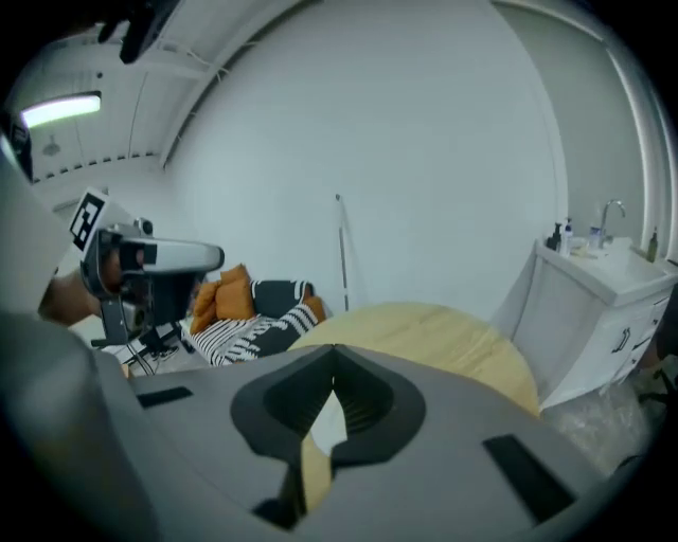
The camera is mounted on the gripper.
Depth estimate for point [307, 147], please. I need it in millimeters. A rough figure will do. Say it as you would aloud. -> eight hundred twenty-nine millimetres
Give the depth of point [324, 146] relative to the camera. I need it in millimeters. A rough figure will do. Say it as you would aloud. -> seven hundred ninety-one millimetres
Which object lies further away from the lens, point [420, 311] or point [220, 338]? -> point [220, 338]
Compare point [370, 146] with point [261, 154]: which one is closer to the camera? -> point [370, 146]
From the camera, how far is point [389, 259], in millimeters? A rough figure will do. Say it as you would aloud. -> eight hundred fifty-eight millimetres
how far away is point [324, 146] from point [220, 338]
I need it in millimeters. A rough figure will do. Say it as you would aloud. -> one thousand six hundred eleven millimetres
